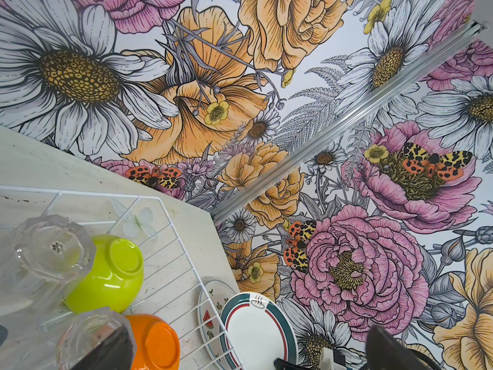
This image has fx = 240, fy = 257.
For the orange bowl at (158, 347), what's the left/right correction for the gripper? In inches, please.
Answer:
4.4 in left
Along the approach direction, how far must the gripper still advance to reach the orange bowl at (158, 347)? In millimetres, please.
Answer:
130 mm
